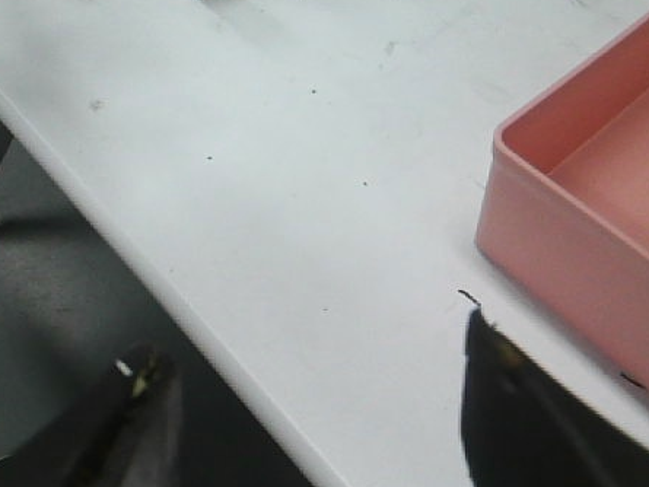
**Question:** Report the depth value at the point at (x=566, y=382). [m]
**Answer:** That's 0.414m.

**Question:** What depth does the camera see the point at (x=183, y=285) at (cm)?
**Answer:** Depth: 43.1cm.

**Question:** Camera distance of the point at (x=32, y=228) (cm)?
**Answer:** Approximately 130.1cm.

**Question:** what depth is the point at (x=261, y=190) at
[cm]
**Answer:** Roughly 47.2cm.

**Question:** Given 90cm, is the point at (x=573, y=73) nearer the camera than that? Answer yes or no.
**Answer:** Yes.

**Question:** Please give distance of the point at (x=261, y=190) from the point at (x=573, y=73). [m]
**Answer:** That's roughly 0.203m.

